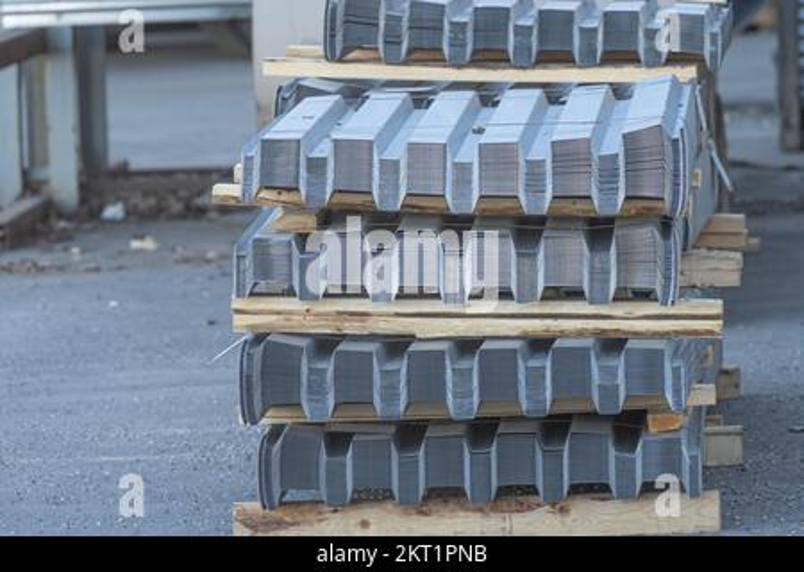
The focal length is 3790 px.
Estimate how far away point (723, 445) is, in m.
13.023
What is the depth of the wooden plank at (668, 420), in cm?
1117.2
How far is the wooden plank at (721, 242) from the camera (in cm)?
1418.0
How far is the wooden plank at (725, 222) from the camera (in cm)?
1416.4
